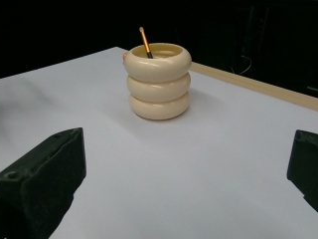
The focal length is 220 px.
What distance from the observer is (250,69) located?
160.2 centimetres

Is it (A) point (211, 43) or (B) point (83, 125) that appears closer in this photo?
(B) point (83, 125)

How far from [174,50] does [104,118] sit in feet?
0.524

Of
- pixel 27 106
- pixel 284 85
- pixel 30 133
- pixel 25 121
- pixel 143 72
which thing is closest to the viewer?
pixel 143 72

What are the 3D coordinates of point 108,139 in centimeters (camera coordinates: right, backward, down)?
(-7.2, -31.2, 2.8)

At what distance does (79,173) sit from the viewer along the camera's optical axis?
0.262ft

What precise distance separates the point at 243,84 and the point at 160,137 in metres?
0.282

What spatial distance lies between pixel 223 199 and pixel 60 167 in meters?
0.192

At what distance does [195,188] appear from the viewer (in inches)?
9.15

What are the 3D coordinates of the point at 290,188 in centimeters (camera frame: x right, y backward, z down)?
(14.1, -22.5, 7.4)

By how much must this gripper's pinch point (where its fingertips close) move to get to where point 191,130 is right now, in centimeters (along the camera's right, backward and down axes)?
(3.6, -20.5, 0.8)

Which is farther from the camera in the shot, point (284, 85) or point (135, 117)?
point (284, 85)

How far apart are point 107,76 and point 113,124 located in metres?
0.201

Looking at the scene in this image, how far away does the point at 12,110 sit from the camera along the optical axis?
395 mm

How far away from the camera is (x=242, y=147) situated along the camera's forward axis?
11.08 inches

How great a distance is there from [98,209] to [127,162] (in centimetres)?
6.8

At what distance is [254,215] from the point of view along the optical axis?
0.203 metres

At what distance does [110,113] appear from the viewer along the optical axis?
37.0cm

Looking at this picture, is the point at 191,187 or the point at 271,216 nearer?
the point at 271,216

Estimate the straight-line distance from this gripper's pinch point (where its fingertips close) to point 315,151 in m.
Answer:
0.058

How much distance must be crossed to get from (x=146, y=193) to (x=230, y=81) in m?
0.368

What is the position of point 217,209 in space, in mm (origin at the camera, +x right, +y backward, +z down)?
(58, -210, 89)

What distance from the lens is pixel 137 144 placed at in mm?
298

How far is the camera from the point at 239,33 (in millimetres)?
1549

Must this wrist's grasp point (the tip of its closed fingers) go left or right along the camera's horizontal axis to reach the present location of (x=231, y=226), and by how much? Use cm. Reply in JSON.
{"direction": "right", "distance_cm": 5.5}

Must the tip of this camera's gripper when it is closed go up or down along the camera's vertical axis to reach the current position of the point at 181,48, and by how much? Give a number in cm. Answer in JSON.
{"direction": "up", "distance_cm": 11.9}

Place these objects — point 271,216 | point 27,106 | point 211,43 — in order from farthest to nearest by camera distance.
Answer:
point 211,43 > point 27,106 > point 271,216
